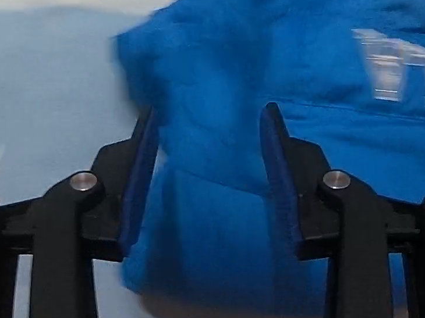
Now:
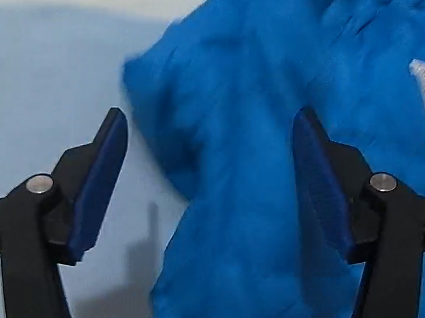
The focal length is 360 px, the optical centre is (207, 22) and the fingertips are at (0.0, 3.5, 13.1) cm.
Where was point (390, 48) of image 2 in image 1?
[336, 25]
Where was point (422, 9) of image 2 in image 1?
out of view
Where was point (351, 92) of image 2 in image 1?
[293, 62]
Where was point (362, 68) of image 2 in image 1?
[305, 42]
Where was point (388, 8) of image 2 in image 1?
out of view
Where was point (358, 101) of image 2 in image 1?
[301, 69]
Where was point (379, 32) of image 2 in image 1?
[326, 12]
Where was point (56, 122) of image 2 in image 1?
[65, 96]
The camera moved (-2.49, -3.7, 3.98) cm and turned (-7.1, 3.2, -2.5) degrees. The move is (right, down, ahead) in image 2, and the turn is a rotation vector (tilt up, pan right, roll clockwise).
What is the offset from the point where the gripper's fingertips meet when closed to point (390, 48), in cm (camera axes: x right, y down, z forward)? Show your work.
Same point in image 1: (336, 25)
Lens distortion: too large to triangulate
Depth by eye: about 18.5 cm
Right of the camera: about 10.3 cm
Down from the camera: about 1.5 cm
Offset = (right, down, depth) - fingertips = (10.3, 1.5, 18.5) - (0.0, 3.5, 13.1) = (10.3, -2.0, 5.4) cm
Between the fingers? no
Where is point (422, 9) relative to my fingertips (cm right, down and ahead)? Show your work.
Same point in image 1: out of view, so can't triangulate
Depth by eye: about 20.8 cm
Right of the camera: about 14.3 cm
Down from the camera: about -0.9 cm
Offset = (right, down, depth) - fingertips = (14.3, -0.9, 20.8) - (0.0, 3.5, 13.1) = (14.3, -4.4, 7.7) cm
Between the fingers? no
